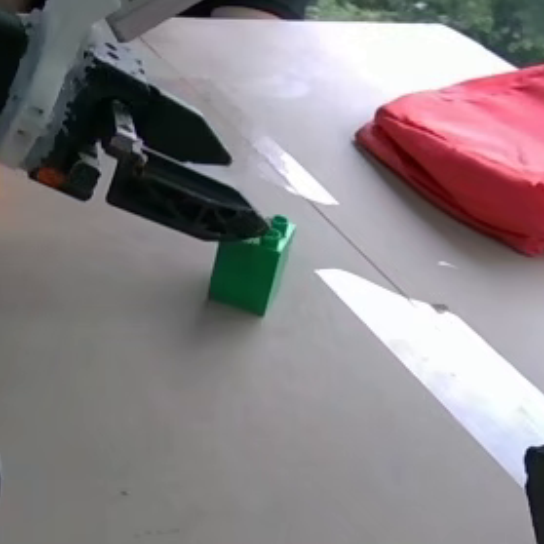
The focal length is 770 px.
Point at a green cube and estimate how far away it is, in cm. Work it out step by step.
Position in the image: (246, 270)
Edge pixels: (219, 249), (282, 269)
Size in pixels = sqrt((282 - 219)^2 + (269 - 249)^2) = 66 px
Physical size: about 3.2 cm
Distance = focal length * physical size / size in pixels = 770 * 3.2 / 66 = 37.3 cm
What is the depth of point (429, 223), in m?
0.474
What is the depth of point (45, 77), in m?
0.290
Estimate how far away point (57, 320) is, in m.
0.349
